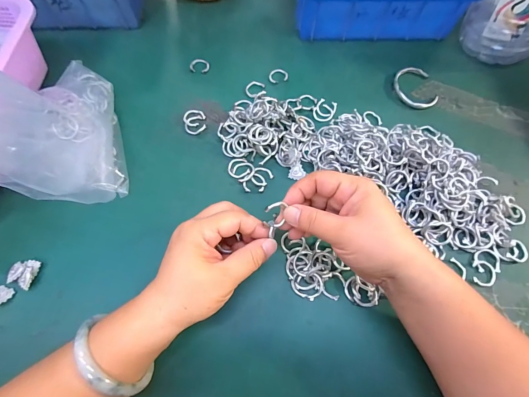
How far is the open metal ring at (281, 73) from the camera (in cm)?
38.9
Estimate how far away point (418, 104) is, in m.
0.380
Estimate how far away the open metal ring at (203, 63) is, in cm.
39.5
